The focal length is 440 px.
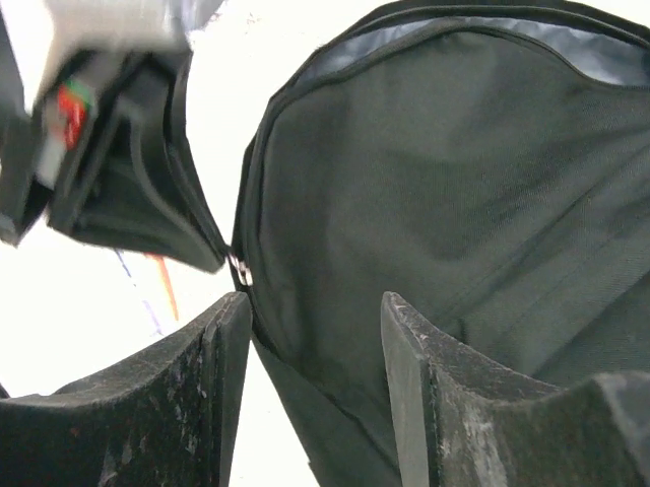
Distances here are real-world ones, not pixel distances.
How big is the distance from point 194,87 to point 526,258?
1.094ft

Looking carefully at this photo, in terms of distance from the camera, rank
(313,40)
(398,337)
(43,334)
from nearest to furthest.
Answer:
1. (398,337)
2. (43,334)
3. (313,40)

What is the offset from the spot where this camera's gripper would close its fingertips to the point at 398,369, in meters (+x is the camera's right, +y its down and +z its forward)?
(0.022, 0.011, -0.041)

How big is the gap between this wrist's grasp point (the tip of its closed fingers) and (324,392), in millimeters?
128

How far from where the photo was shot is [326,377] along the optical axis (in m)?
0.263

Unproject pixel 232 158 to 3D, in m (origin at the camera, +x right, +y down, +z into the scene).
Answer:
(-0.081, -0.074, 0.385)

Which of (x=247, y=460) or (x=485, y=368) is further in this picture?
(x=247, y=460)

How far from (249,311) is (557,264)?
0.622 feet

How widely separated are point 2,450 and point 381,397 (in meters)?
0.233

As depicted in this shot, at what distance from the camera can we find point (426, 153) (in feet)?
0.977

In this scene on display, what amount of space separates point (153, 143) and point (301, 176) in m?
0.137

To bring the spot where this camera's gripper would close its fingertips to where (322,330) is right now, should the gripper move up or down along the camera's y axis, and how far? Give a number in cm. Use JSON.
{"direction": "down", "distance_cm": 3.5}

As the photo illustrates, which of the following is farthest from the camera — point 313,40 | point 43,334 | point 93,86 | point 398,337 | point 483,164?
point 313,40

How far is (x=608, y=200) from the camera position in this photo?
0.843 ft

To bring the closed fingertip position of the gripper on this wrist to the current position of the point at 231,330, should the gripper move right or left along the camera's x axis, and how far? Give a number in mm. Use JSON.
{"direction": "left", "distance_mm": 22}

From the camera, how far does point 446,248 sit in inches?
10.68

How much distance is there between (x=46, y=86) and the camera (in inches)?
5.72

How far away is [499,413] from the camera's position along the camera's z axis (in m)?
0.044

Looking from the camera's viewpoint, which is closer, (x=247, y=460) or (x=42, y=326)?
(x=247, y=460)

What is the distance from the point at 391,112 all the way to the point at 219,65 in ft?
0.682

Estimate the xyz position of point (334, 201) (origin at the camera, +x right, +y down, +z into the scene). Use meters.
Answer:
(0.007, -0.028, 0.298)

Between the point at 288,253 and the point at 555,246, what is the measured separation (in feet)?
0.533

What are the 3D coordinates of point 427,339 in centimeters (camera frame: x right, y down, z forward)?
(2.3, 2.1, 9.8)

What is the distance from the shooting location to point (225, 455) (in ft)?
0.376

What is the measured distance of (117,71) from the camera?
150mm

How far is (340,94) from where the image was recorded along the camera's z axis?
306mm

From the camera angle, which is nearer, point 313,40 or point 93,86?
point 93,86
